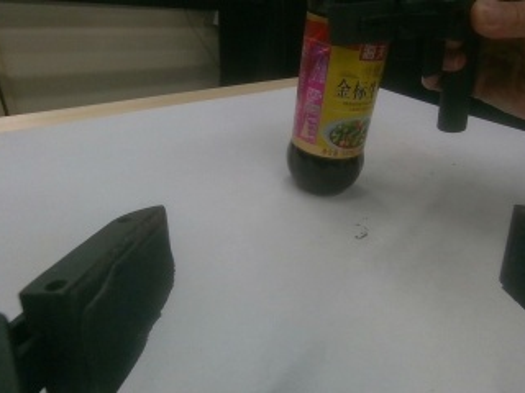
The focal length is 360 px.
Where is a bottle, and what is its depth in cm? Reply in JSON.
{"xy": [340, 77], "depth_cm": 24.4}
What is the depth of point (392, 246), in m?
0.252
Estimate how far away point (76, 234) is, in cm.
21.6
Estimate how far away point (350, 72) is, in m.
0.243
